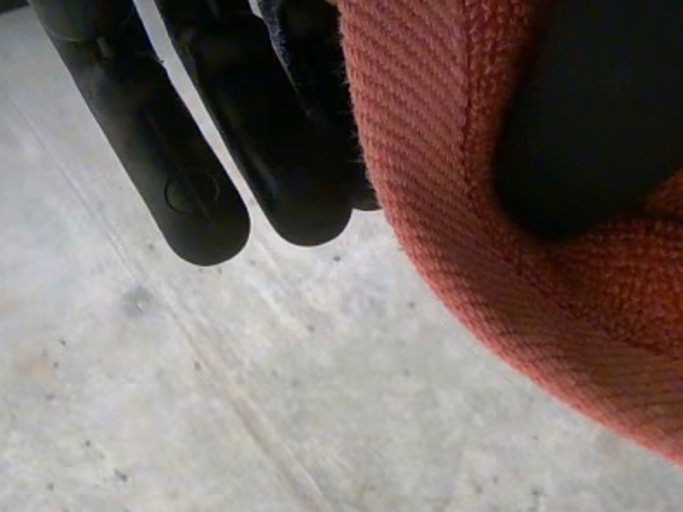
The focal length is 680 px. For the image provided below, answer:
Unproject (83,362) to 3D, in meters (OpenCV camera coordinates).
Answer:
(-0.298, 0.124, 0.810)

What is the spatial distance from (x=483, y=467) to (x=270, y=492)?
0.742ft

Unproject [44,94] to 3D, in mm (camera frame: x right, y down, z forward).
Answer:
(-478, -261, 1123)

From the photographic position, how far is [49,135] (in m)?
1.060

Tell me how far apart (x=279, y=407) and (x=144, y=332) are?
0.641 feet

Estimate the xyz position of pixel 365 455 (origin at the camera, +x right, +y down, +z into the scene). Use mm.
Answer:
(27, 215, 733)

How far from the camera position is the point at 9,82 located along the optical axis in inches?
44.95

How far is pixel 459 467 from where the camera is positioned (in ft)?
2.368

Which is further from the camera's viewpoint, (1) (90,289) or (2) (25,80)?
(2) (25,80)

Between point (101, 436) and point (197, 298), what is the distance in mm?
200

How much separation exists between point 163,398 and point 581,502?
469 millimetres

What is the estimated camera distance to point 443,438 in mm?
743

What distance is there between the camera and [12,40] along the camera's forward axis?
1216 millimetres

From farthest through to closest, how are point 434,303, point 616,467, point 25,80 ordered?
point 25,80, point 434,303, point 616,467

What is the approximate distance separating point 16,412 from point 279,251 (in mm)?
358

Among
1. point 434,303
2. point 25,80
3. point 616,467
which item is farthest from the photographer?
point 25,80

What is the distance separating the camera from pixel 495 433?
74.5 cm

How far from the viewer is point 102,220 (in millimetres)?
949

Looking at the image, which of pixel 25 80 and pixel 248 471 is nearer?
pixel 248 471

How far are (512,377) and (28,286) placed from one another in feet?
2.003

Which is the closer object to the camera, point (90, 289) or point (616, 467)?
point (616, 467)

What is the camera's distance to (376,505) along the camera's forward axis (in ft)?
2.292

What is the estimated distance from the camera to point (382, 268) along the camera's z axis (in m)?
0.895
